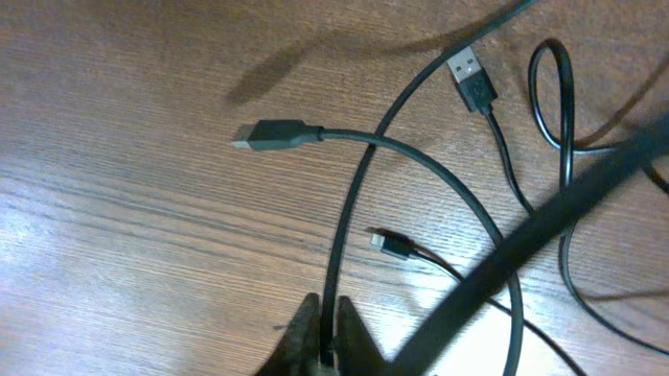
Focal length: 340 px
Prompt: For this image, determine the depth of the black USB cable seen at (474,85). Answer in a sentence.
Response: The black USB cable seen at (474,85) sits about 16.3 cm away.

